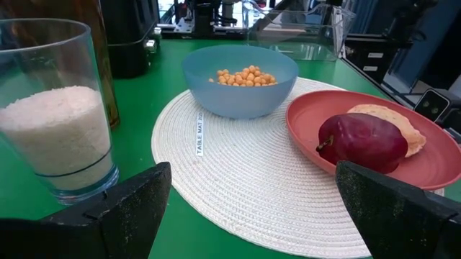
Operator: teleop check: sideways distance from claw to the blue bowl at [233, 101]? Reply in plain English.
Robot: The sideways correction needed to align the end effector with the blue bowl at [233, 101] is 1.1 centimetres left.
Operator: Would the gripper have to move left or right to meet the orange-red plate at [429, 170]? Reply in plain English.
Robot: To reach the orange-red plate at [429, 170], the hand has to go right.
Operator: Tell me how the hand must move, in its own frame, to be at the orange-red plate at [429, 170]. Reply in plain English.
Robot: Measured from the fingertips in the tool frame, the orange-red plate at [429, 170] lies 21.2 centimetres right, 7.4 centimetres down and 13.4 centimetres forward.
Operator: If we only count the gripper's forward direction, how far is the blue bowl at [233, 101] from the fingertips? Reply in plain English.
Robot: Along the gripper's pointing direction, the blue bowl at [233, 101] lies ahead of the fingertips by 20.1 centimetres.
